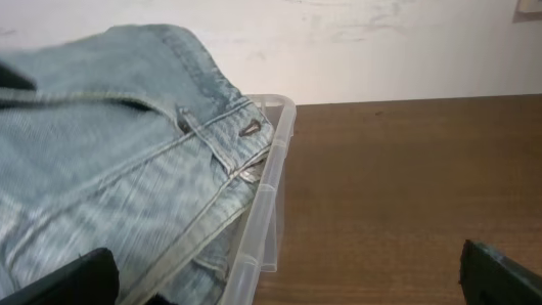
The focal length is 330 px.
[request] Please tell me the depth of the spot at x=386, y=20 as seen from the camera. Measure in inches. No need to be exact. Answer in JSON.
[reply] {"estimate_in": 21}
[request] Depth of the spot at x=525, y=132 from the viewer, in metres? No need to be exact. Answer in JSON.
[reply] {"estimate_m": 0.47}
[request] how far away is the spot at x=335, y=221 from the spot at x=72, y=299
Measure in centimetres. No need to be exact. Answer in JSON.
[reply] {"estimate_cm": 31}
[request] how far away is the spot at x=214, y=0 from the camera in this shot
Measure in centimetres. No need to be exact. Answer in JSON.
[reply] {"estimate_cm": 54}
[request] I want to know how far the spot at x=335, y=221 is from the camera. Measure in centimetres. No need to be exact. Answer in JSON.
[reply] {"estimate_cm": 36}
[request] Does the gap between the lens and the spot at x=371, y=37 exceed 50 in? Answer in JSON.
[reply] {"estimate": false}
